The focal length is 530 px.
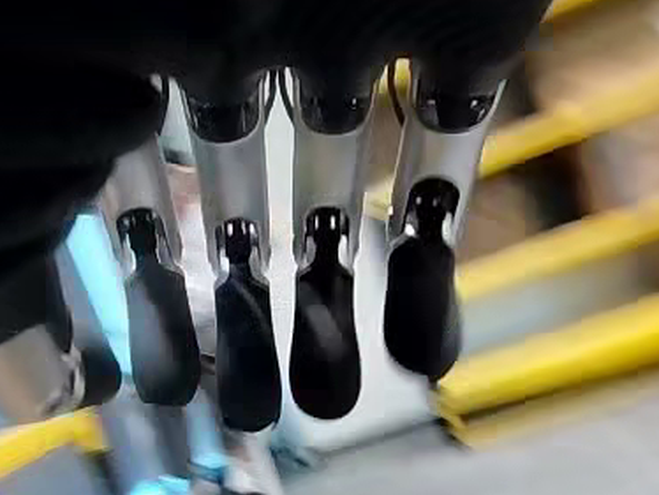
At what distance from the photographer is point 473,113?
116 mm

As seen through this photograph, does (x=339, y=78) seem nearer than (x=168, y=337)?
Yes

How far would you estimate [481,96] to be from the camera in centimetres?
11.0

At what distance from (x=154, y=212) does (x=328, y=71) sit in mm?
62

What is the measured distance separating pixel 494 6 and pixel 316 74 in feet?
0.081

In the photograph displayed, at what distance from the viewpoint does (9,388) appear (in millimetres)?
100

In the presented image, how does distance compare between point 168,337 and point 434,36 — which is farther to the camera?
point 168,337

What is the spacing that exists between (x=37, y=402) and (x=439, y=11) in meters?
0.104

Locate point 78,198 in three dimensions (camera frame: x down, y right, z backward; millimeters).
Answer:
(-7, -36, -75)

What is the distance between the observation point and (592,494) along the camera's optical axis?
117.7 centimetres

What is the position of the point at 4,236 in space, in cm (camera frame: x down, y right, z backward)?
(-0.2, -4.3, -6.7)

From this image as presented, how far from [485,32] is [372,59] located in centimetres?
1.8

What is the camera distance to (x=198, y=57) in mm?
68

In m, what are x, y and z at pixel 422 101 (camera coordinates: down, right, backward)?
(-0.028, 0.017, -0.110)

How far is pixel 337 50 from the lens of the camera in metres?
0.074

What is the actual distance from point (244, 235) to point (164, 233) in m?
0.026

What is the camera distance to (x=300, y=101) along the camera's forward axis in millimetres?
97

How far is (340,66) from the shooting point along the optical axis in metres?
0.076

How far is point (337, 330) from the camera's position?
124 millimetres
